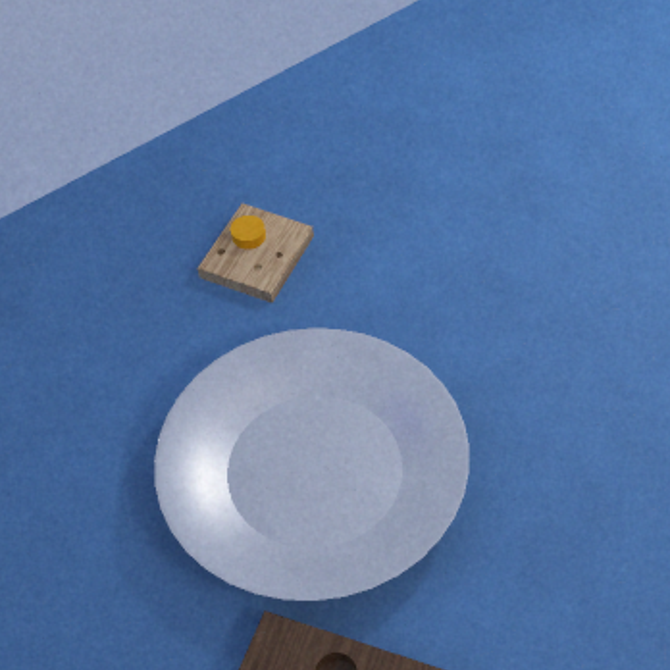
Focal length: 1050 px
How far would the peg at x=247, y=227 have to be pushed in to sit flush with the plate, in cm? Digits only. 1.0
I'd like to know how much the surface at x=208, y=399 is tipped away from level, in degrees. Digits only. 29
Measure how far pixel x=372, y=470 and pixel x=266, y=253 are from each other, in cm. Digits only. 20.4
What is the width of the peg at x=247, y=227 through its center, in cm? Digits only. 2.6
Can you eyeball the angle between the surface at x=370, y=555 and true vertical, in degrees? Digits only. 63
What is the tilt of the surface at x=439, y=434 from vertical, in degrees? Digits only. 61
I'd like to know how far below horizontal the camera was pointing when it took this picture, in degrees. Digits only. 53
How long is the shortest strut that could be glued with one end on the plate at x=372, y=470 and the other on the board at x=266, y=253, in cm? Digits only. 4.8
